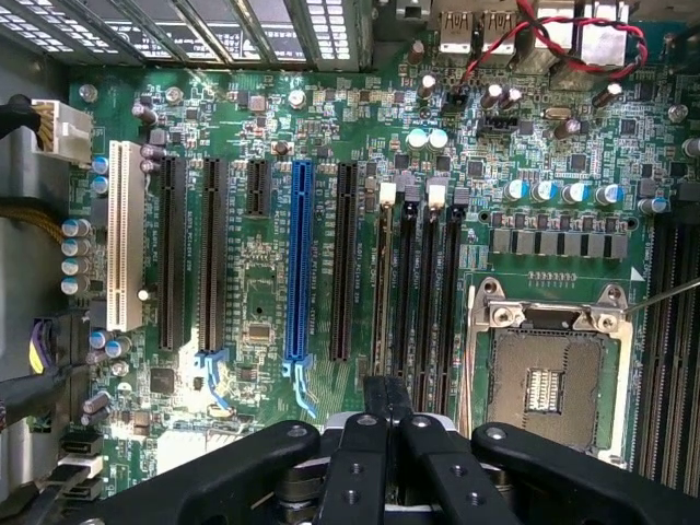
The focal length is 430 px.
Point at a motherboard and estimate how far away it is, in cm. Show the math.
Location: (304, 234)
Edges: (84, 273), (652, 243)
Size in pixels = √((652 − 84)² + (273 − 243)²) = 569 px
True size ≈ 26.4 cm
Distance from the camera = focal length × true size / size in pixels = 430 × 26.4 / 569 = 20.0 cm
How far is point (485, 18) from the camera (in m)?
0.17
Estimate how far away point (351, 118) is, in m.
0.20
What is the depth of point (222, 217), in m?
0.20
